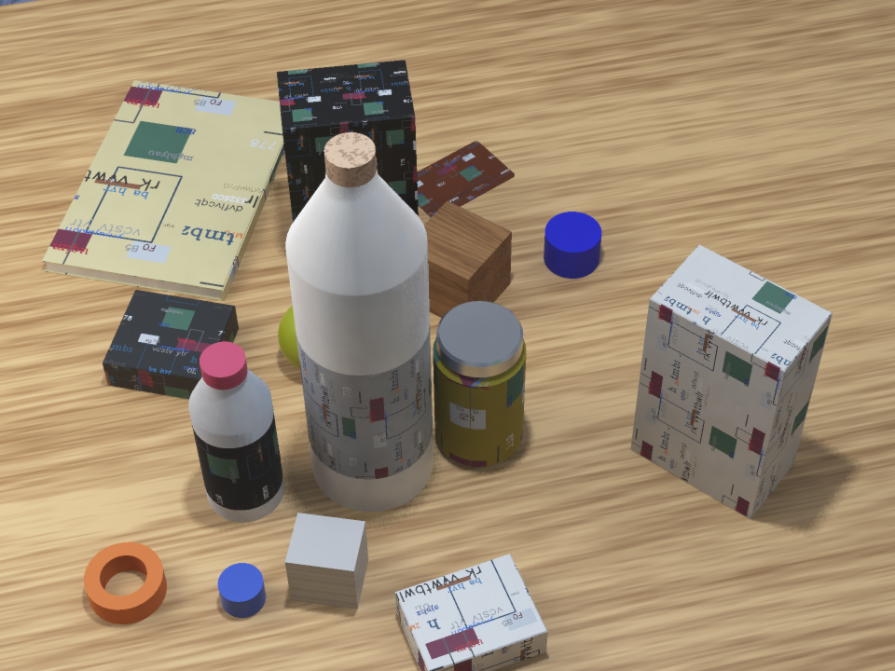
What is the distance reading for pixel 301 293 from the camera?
103.1 cm

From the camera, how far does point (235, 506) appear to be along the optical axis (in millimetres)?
1168

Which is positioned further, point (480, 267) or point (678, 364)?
point (480, 267)

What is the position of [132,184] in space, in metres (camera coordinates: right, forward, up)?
(-0.260, 1.382, 0.124)

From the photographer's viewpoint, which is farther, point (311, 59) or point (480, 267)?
point (311, 59)

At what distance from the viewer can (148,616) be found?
113.4 cm

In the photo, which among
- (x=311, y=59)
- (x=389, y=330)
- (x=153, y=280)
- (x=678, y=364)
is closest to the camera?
(x=389, y=330)

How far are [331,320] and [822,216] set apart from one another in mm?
516

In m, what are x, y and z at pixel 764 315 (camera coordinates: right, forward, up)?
(0.205, 1.082, 0.013)

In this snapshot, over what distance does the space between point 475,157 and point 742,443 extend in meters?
0.406

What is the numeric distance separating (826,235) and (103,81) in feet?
2.106

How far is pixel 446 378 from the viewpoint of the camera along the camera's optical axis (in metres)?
1.142

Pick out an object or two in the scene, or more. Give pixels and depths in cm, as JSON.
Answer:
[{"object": "box", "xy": [166, 342], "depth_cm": 125.3}, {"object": "bottle", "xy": [236, 436], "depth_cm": 110.6}]

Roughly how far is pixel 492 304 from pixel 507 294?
0.540ft

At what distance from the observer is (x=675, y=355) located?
3.653 feet

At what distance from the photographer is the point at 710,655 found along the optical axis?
3.646 feet

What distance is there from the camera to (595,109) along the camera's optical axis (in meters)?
1.455

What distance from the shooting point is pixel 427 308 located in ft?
3.517
